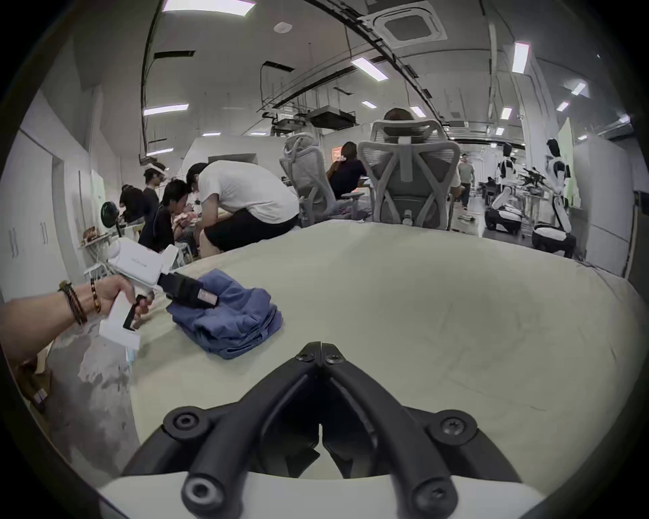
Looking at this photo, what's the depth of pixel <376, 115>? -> Pixel <376, 115> sits about 216.1 inches away.
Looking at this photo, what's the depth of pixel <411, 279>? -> Pixel <411, 279> sits about 17.1 inches away.
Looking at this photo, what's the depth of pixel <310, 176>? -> Pixel <310, 176> sits about 53.9 inches away.
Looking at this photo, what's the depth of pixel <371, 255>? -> Pixel <371, 255> sits about 23.7 inches away.
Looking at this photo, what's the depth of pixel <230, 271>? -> Pixel <230, 271> sits about 22.9 inches away.
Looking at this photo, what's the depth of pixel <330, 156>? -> Pixel <330, 156> sits about 265.3 inches away.
